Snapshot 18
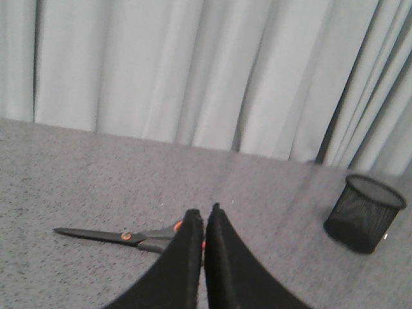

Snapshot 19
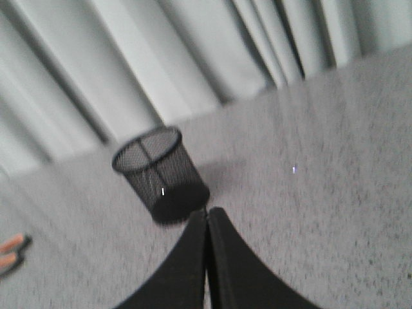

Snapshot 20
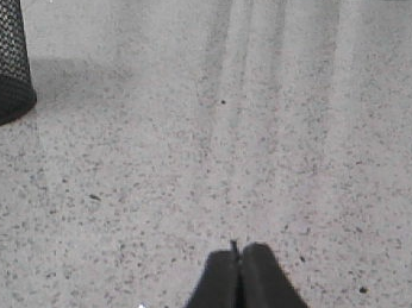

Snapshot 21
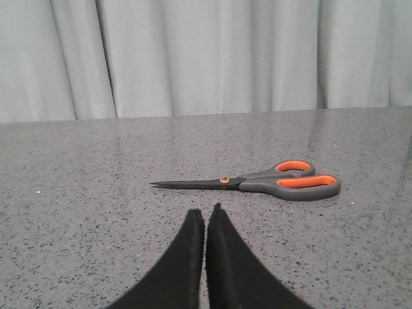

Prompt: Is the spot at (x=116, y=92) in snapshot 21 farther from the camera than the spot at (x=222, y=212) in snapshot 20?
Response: Yes

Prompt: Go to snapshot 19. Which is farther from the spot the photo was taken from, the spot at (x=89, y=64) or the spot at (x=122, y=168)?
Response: The spot at (x=89, y=64)

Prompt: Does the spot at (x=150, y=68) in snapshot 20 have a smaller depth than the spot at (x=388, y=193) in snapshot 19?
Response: No

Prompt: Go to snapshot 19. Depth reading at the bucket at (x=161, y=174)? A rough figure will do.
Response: About 34 cm

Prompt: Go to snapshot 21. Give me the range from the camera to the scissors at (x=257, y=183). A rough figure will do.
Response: About 34 cm

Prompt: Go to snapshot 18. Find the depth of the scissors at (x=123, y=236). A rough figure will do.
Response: About 38 cm

